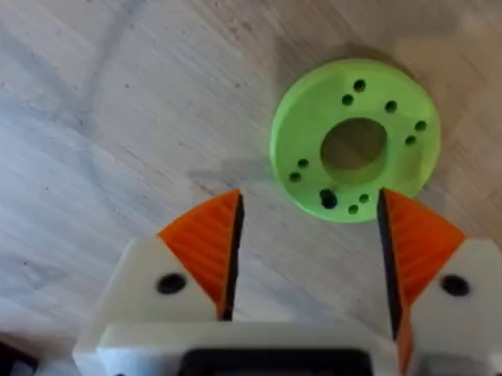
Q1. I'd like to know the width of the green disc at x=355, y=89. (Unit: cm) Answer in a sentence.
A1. The estimated width of the green disc at x=355, y=89 is 8.9 centimetres.

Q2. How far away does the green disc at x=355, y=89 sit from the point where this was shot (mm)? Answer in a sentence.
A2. The camera sees the green disc at x=355, y=89 at a depth of 183 millimetres.

